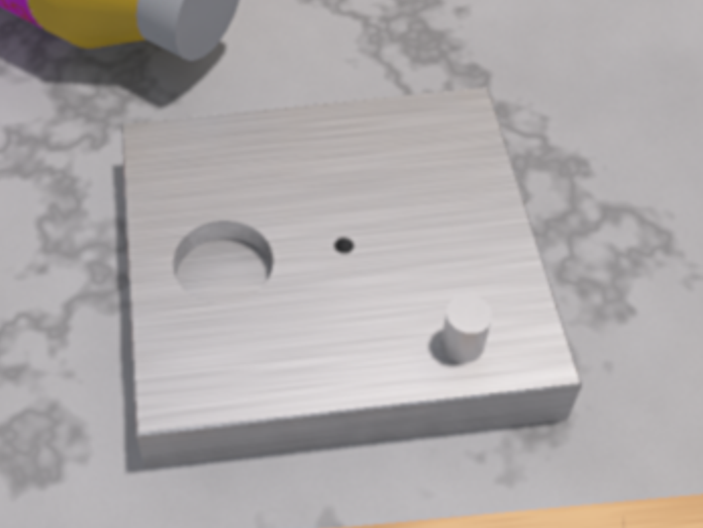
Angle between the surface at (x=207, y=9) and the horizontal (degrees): 90
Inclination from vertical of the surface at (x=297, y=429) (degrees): 0
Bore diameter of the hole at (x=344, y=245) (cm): 0.5
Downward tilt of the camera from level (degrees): 56
